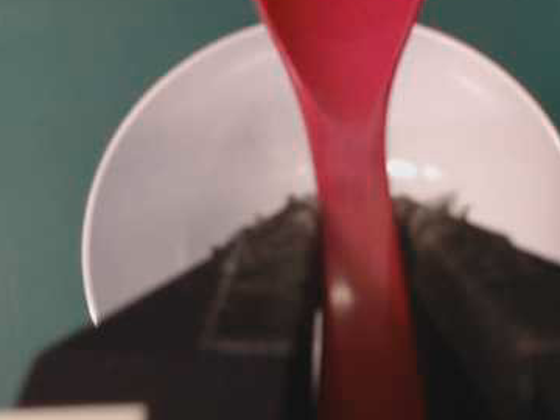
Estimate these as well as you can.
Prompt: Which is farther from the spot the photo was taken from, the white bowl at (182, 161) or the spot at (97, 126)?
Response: It's the spot at (97, 126).

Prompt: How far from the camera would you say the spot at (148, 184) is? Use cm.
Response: Maybe 33.5 cm.

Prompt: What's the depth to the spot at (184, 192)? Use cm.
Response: Around 35.0 cm.

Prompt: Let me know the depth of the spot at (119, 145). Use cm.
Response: It's roughly 32.2 cm from the lens.

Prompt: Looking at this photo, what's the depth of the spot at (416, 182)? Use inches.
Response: Depth: 14.3 in.

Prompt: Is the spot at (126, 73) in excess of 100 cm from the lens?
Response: Nope.

